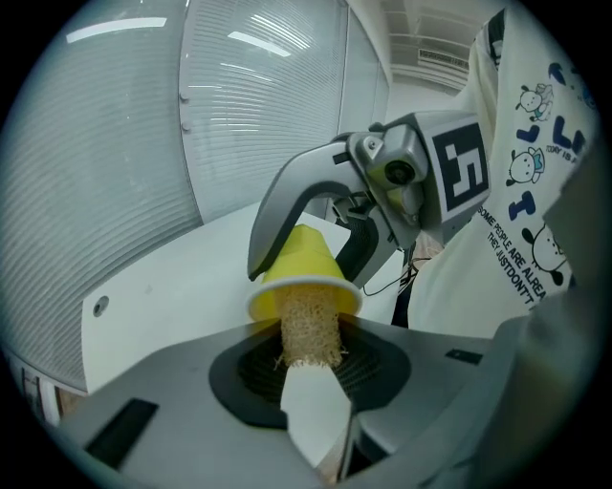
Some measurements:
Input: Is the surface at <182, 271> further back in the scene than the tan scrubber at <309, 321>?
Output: yes
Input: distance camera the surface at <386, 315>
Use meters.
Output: 0.238
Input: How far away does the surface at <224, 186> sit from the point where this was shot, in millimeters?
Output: 490
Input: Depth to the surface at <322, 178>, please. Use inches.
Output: 3.9
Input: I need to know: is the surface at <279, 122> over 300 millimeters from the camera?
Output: yes
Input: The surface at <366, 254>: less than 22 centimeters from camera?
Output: yes
